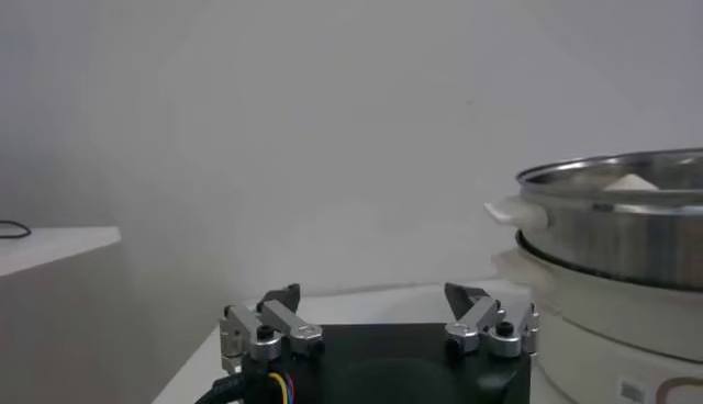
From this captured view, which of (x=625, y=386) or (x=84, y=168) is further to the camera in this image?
(x=84, y=168)

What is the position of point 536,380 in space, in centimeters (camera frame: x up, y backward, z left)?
(-18.8, -38.5, -19.6)

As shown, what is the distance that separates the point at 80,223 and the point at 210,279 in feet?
0.893

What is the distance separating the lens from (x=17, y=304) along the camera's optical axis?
74.3cm

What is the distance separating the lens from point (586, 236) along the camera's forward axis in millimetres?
292

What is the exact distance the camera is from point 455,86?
61.3 centimetres

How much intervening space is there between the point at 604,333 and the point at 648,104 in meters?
0.504

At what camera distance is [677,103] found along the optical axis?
23.66 inches

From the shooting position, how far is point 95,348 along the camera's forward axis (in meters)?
0.759

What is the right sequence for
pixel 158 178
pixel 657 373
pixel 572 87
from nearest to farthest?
pixel 657 373, pixel 572 87, pixel 158 178

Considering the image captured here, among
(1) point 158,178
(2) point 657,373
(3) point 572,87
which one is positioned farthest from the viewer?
(1) point 158,178

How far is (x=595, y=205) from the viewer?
280mm

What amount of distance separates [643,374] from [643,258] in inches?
3.72

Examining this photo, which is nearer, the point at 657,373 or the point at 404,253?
the point at 657,373

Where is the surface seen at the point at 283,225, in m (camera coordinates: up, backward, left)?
(-0.038, -0.681, 0.134)

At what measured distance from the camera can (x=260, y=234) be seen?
68.7cm

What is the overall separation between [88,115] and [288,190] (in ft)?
1.278

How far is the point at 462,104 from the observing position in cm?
61.9

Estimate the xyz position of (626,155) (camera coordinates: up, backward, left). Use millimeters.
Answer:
(64, -459, -349)

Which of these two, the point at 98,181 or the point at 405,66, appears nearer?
the point at 405,66

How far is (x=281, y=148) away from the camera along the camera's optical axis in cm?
65.0

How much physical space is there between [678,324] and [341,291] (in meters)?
0.522

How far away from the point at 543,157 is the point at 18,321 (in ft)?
3.593
